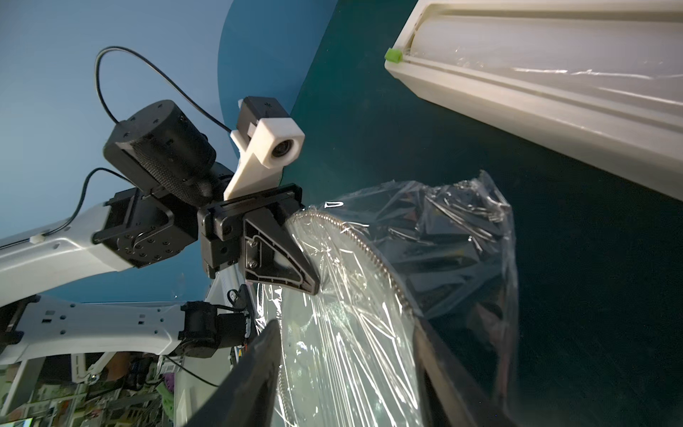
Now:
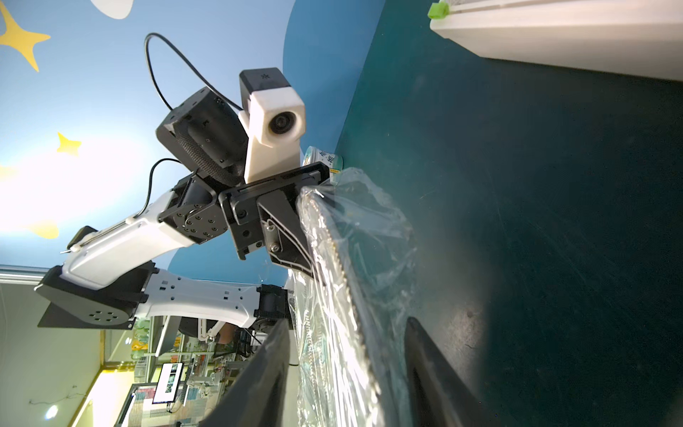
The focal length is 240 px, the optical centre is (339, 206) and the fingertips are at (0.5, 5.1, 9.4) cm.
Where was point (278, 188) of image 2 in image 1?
[262, 205]
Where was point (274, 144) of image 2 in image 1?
[271, 166]
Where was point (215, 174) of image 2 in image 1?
[179, 193]
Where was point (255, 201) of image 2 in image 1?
[242, 217]
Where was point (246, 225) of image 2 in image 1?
[228, 241]
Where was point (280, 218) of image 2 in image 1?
[270, 234]
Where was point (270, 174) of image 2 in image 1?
[248, 192]
